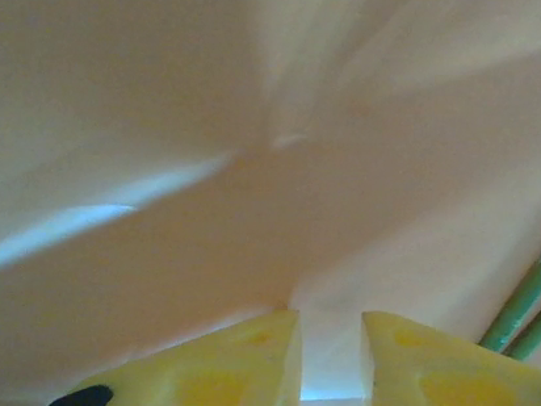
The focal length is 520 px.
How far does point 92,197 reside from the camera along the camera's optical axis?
66 millimetres

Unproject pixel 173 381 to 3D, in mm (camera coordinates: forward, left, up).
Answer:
(72, 13, -24)

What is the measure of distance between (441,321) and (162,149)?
9.1cm

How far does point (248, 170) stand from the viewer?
0.240 ft

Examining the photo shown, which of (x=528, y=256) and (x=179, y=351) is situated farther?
(x=528, y=256)

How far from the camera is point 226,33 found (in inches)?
2.46

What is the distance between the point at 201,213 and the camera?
0.07m

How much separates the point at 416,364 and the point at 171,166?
43 millimetres

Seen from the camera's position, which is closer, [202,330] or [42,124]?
[42,124]

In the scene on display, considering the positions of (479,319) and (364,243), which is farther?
(479,319)

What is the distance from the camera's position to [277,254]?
8.5cm

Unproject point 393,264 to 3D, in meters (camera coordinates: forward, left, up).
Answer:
(0.104, -0.025, -0.013)

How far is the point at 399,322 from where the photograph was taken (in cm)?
8.3

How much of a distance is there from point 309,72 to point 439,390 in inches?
1.89

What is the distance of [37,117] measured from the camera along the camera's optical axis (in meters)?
0.06

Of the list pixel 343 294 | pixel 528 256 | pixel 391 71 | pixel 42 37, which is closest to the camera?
pixel 42 37

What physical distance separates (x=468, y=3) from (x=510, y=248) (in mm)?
69

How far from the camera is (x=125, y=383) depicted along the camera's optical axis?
0.07m

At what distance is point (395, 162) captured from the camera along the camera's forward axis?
0.09 m

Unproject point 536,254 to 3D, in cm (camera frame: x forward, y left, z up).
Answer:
(12.8, -6.9, -1.4)

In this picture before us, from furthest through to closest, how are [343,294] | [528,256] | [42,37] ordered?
[528,256], [343,294], [42,37]
